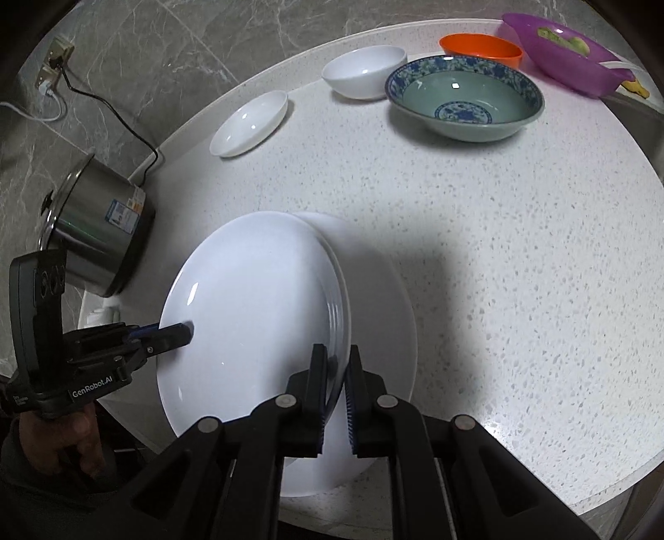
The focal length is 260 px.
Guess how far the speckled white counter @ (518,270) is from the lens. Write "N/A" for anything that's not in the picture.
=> About 0.144m.
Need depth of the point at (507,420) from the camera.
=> About 0.119m.
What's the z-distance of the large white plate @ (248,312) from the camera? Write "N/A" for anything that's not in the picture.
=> About 0.189m.
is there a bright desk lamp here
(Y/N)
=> N.
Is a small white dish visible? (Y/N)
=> Y.
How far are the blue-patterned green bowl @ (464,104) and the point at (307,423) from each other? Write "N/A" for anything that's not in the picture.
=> About 0.307m.
